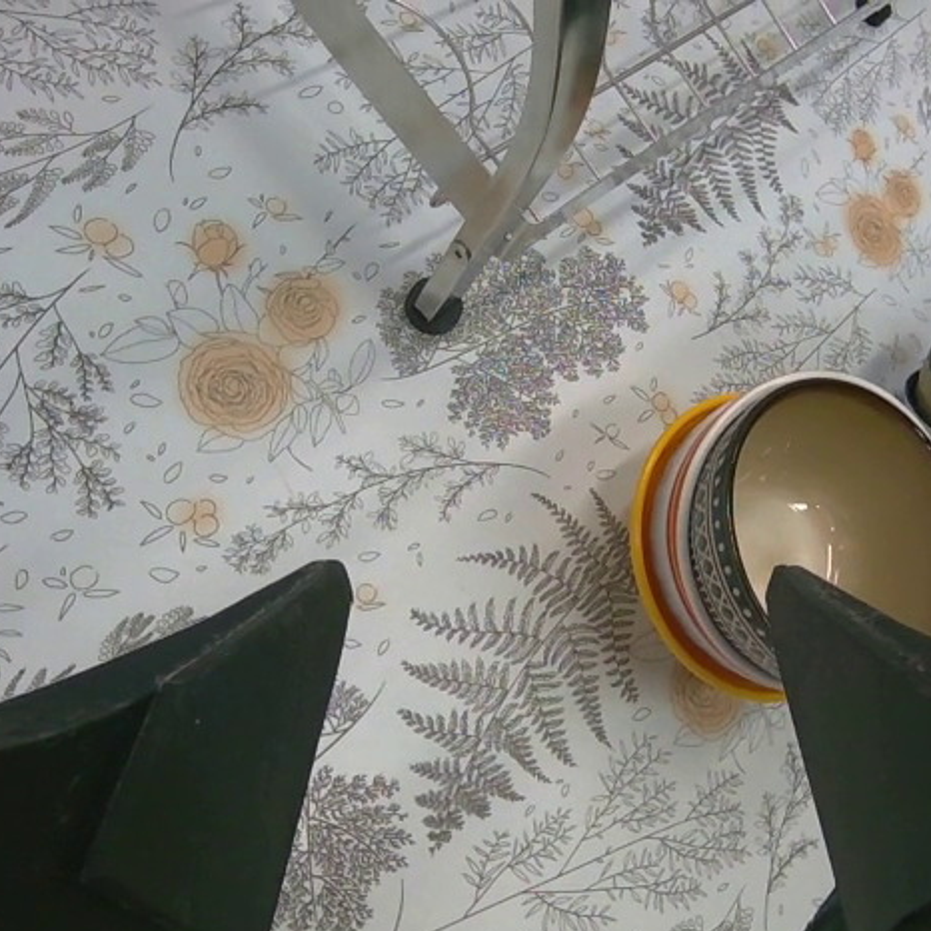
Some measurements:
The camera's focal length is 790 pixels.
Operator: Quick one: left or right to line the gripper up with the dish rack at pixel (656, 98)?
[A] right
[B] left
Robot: A
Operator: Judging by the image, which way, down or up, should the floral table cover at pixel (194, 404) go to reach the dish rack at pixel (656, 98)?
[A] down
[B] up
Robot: B
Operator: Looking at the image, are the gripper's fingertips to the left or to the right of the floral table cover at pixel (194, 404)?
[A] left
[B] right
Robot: B
